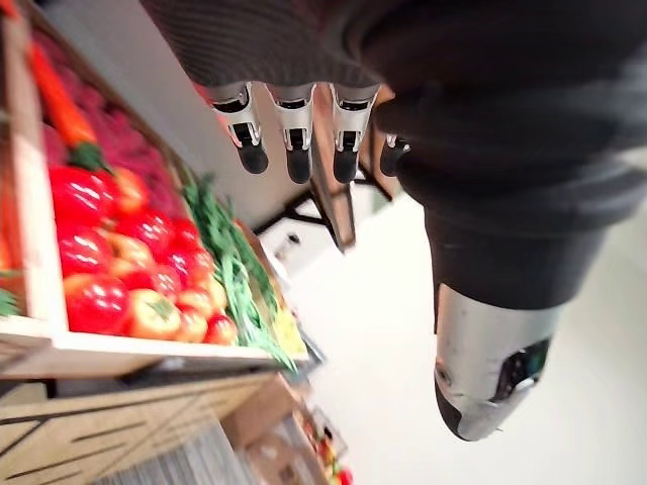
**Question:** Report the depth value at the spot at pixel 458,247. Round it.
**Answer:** Close to 7 cm.

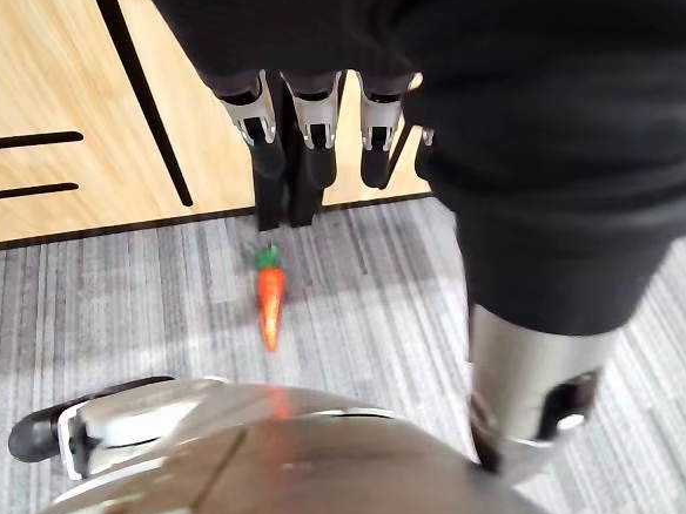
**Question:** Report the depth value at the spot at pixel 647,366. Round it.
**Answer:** Close to 75 cm.

